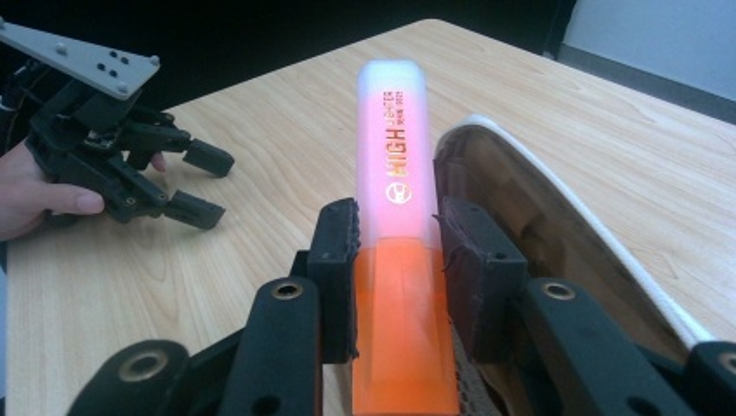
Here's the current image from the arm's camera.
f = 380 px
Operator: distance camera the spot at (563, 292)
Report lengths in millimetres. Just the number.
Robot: 69
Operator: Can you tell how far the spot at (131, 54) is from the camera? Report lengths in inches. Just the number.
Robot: 10.4
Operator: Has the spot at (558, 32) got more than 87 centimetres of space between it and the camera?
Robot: Yes
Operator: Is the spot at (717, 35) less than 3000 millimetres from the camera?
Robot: Yes
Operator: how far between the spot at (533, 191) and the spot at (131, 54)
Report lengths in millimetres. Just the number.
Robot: 279
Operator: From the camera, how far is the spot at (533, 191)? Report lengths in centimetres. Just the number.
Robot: 16.9
